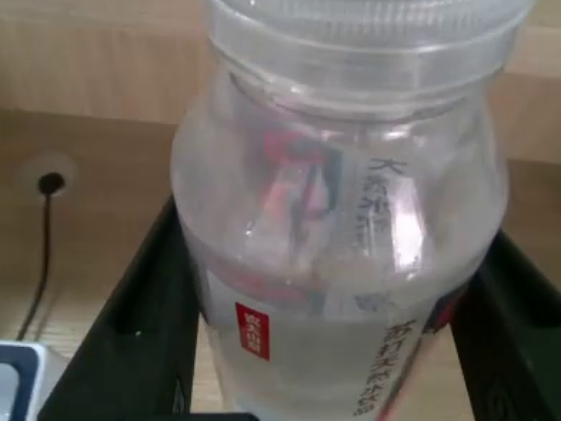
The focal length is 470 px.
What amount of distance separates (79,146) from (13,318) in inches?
7.28

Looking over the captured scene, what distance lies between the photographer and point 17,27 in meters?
0.412

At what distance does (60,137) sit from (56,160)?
3.0 centimetres

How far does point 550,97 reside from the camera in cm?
46.1

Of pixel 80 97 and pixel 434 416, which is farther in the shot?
pixel 80 97

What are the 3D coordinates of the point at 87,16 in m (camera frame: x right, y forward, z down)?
(-0.089, 0.216, -0.090)

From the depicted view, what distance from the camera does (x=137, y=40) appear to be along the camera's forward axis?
0.416 meters

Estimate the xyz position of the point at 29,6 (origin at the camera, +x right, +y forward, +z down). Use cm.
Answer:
(-11.4, 21.0, -9.3)

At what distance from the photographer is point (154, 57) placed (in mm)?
432

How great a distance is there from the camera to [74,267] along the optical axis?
40.7cm

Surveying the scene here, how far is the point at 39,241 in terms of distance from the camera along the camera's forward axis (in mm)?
416

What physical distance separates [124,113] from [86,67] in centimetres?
6.2

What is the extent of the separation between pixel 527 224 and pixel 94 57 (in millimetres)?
461

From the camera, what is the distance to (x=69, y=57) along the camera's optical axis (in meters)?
0.435

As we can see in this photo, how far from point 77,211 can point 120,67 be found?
5.62 inches

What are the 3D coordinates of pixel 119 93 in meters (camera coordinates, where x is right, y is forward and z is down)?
(-0.162, 0.469, -0.118)

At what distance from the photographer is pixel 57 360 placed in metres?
0.318

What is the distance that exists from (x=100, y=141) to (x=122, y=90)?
5.8 centimetres

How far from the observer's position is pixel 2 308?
14.96 inches
